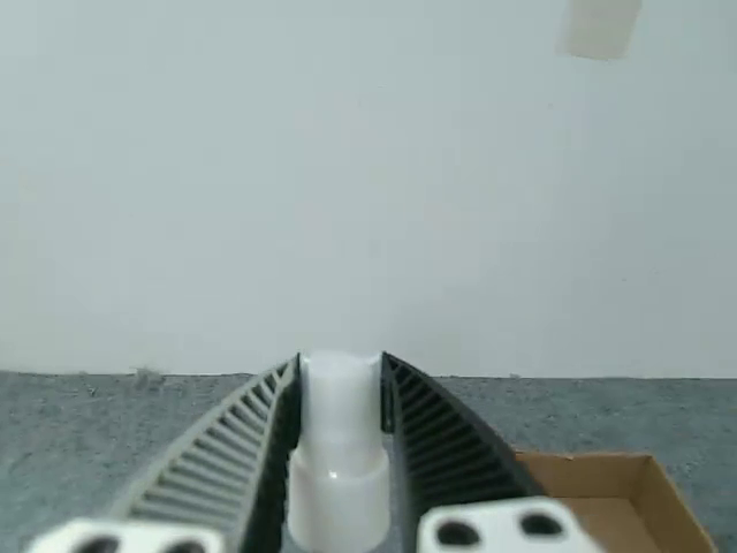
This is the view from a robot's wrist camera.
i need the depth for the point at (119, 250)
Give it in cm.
53.3 centimetres
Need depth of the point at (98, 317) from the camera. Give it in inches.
22.7 inches
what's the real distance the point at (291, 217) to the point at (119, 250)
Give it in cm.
18.1 centimetres
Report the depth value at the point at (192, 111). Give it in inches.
18.6 inches
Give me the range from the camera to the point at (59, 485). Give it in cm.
43.7 centimetres
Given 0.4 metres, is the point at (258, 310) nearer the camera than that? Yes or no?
No
